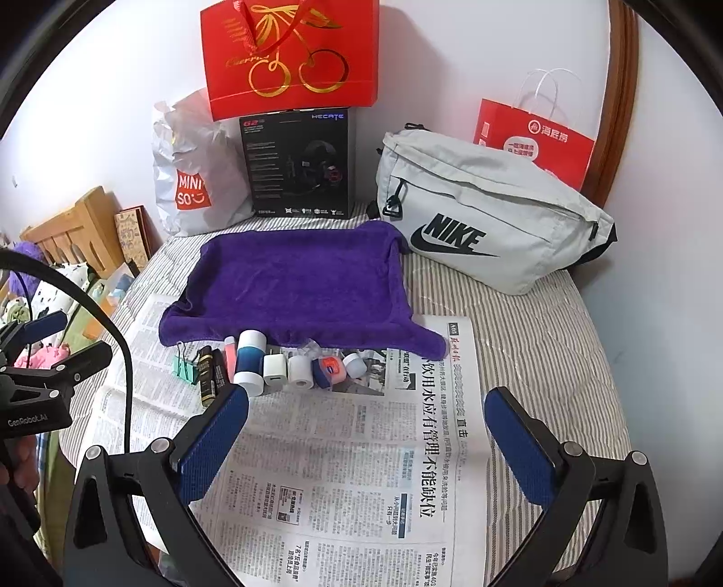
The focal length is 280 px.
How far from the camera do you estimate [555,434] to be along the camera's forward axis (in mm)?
261

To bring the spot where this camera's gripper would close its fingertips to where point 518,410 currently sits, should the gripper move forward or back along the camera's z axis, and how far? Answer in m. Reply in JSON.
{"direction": "back", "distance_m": 0.043}

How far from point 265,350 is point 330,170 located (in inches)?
13.69

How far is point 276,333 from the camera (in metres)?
0.332

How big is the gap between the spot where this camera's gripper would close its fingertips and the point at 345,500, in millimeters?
181

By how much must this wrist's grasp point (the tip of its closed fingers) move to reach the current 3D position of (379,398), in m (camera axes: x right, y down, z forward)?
(0.012, 0.067, 0.175)

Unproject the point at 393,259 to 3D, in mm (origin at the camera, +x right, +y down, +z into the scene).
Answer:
(40, -72, 419)

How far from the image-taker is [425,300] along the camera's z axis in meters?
0.407

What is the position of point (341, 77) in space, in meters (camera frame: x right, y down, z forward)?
(-0.042, -0.367, 0.332)

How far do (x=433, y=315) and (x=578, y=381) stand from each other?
0.246 metres

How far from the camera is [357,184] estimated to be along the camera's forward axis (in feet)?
1.904

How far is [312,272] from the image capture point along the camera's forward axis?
0.436 meters

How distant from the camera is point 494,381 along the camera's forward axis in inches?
12.45

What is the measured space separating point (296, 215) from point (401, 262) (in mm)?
258

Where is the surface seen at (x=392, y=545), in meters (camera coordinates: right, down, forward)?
(0.023, 0.228, 0.193)

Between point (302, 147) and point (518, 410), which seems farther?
point (302, 147)

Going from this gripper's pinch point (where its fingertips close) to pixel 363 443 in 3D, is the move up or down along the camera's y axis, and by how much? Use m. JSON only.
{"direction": "down", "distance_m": 0.104}

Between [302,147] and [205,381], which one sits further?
[302,147]

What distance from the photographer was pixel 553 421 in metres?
0.272

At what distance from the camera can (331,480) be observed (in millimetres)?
237

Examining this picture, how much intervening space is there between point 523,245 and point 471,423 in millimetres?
257

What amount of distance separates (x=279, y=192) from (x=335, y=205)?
0.122m

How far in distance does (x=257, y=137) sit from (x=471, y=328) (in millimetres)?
496

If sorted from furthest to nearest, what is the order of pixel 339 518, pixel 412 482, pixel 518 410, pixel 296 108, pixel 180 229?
pixel 180 229 → pixel 296 108 → pixel 412 482 → pixel 339 518 → pixel 518 410

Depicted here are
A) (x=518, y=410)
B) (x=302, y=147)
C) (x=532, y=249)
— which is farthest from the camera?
(x=302, y=147)

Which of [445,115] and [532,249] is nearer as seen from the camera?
[532,249]

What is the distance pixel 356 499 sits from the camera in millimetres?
225
